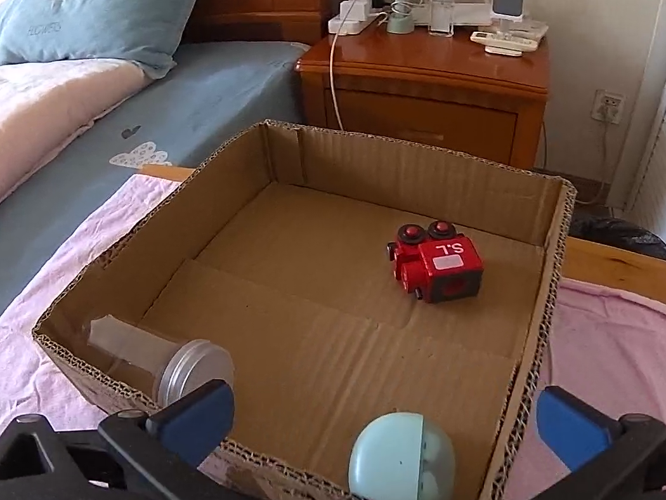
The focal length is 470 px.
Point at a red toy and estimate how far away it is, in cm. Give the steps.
Location: (436, 262)
Edges: (393, 268), (477, 254)
Span in the image = √((477 - 393)² + (268 - 254)²) = 85 px
True span ≈ 5.5 cm
Depth = focal length · true span / span in the image = 470 · 5.5 / 85 = 30.4 cm
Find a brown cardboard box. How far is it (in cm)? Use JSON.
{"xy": [263, 259], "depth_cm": 34.0}
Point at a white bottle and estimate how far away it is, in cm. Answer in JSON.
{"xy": [443, 7], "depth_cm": 90.0}
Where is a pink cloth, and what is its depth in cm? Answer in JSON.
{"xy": [623, 351], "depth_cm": 29.3}
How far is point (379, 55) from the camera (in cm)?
83.6
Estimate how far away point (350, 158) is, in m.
0.36
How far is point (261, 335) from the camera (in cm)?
28.9
